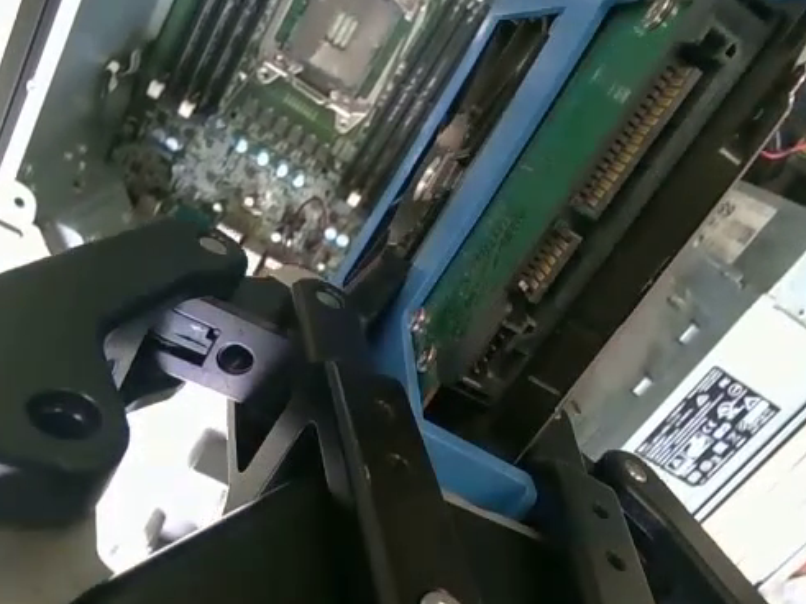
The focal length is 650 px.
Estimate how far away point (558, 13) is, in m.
0.146
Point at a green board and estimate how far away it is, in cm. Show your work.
Location: (624, 59)
Opposite edges: (419, 350), (646, 29)
Size in the image = √((646 - 419)² + (350 - 29)²) = 393 px
Physical size ≈ 7.1 cm
Distance = focal length · physical size / size in the image = 650 · 7.1 / 393 = 11.7 cm
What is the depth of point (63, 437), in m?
0.070
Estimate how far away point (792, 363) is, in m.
0.335
